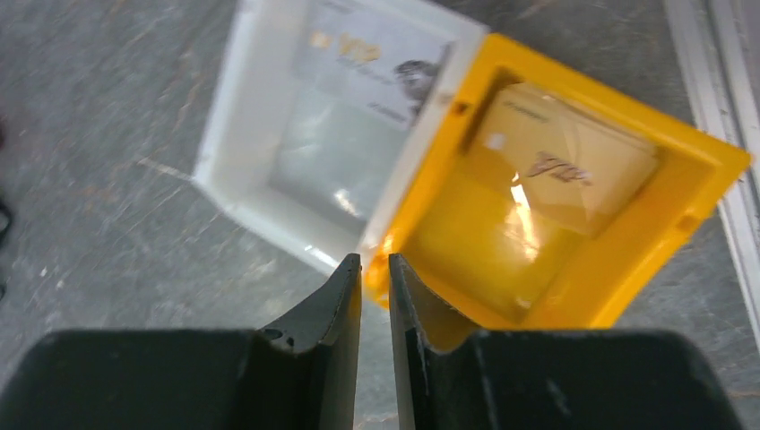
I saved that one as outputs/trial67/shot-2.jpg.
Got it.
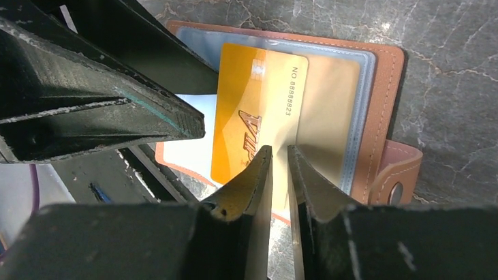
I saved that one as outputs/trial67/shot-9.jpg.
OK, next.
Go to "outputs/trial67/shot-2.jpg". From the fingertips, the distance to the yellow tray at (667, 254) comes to 13 centimeters.
